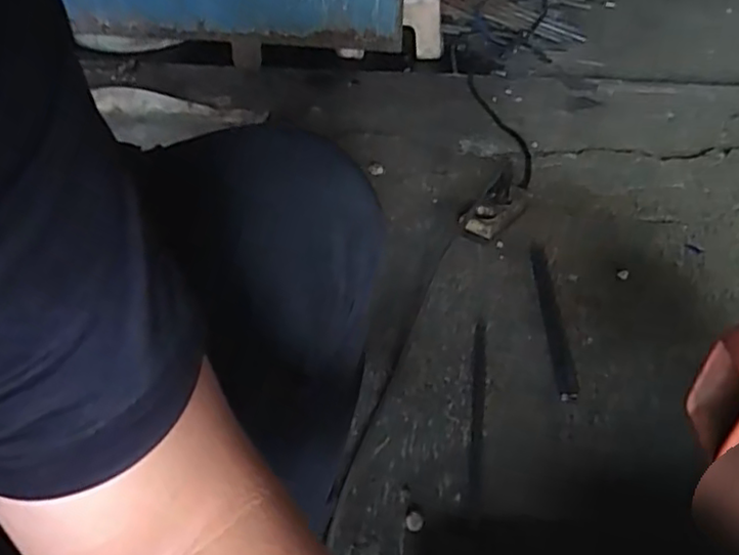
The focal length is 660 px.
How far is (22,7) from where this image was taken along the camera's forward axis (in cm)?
18.7

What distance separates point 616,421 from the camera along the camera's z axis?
0.80 meters

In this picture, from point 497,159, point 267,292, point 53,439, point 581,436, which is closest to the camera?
point 53,439

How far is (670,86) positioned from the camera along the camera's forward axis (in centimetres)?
148.9

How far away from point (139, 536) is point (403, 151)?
1133 millimetres

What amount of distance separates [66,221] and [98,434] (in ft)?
0.22

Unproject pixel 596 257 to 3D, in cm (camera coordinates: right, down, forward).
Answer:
(35.9, -3.2, 105.2)

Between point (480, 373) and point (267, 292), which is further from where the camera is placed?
point (480, 373)

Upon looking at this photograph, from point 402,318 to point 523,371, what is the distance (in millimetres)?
186

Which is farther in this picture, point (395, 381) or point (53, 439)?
point (395, 381)

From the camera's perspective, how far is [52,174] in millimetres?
196

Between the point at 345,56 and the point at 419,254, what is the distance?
0.86 metres

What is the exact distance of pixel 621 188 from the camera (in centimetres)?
118.9

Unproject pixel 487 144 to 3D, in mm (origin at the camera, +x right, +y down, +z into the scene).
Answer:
(235, -263, 1321)

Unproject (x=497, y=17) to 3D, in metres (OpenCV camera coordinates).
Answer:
(0.341, -0.689, 1.766)

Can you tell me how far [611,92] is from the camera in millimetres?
1485

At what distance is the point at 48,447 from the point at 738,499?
2.139 feet

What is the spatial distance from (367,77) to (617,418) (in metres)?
1.09

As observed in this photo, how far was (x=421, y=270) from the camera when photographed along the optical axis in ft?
3.30

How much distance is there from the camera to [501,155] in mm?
1264

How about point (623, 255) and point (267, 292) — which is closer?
point (267, 292)

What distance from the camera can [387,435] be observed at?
805 millimetres

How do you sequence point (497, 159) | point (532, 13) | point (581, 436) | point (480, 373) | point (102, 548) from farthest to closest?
point (532, 13), point (497, 159), point (480, 373), point (581, 436), point (102, 548)
